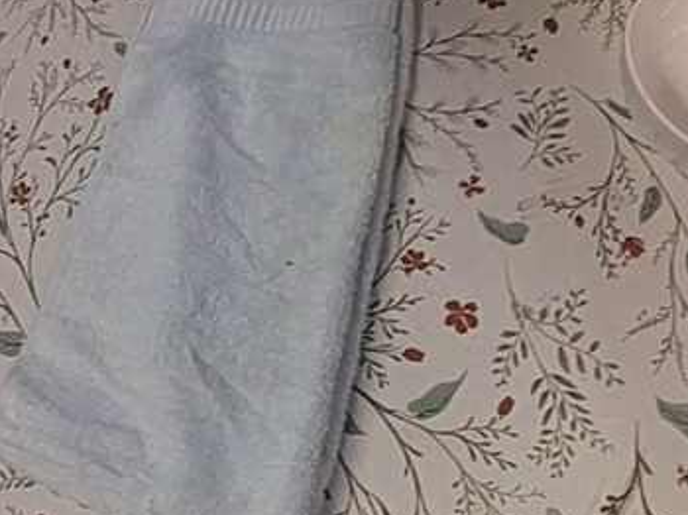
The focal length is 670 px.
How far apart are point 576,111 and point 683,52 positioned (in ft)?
0.223

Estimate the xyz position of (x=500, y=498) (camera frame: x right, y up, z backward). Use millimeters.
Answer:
(69, -108, -280)

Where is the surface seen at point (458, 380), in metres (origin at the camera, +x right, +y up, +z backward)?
(0.053, -0.057, -0.304)

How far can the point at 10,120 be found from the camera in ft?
1.325

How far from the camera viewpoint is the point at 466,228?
329mm

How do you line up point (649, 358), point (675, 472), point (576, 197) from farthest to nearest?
point (576, 197) > point (649, 358) > point (675, 472)

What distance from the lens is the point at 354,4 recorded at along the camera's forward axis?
0.367m

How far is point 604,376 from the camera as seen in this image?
0.292 m

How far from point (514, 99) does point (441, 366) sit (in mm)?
151

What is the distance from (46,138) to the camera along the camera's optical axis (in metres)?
0.393

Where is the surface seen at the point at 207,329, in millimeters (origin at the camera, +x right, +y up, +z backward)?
(-68, -36, -326)

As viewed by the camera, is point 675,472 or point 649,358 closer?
point 675,472

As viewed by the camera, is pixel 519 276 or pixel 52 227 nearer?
pixel 519 276

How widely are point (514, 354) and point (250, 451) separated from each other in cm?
13.0

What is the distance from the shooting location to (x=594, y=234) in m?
0.317

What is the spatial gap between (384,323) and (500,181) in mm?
94

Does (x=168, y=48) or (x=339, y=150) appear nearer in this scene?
(x=339, y=150)

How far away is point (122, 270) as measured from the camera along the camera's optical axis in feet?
1.120

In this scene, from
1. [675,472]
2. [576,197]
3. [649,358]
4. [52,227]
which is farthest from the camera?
[52,227]

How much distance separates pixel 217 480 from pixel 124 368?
7.6 cm

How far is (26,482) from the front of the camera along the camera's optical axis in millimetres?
316

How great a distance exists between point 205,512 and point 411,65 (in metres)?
0.262

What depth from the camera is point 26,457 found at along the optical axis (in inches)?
12.48
